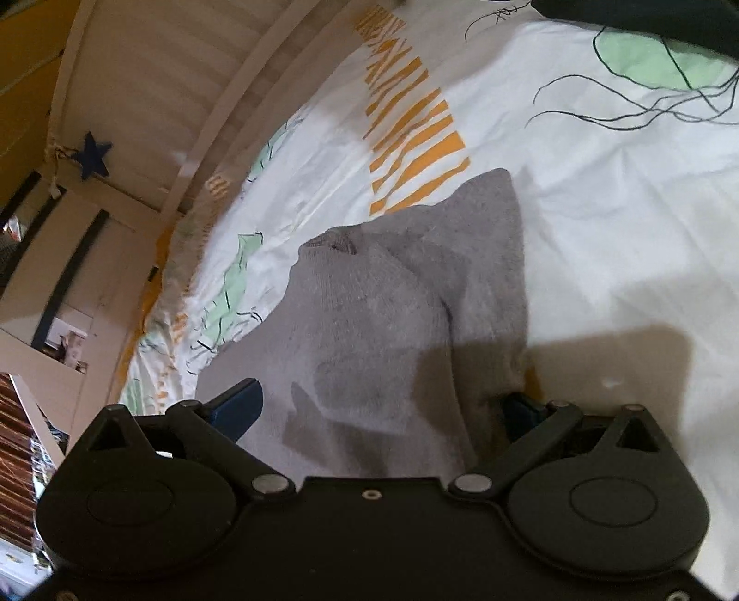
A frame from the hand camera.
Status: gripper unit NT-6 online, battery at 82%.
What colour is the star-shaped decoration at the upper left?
Dark blue.
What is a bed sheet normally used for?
It is used to cover a mattress or a person sleeping in bed.
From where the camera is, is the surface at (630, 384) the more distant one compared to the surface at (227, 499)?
yes
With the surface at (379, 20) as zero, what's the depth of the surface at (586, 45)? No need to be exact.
around -46cm
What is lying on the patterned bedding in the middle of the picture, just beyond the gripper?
It is a piece of grey cloth.
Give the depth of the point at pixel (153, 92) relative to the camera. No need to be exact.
around 92cm
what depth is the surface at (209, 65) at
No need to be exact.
around 88cm
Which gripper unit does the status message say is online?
NT-6.
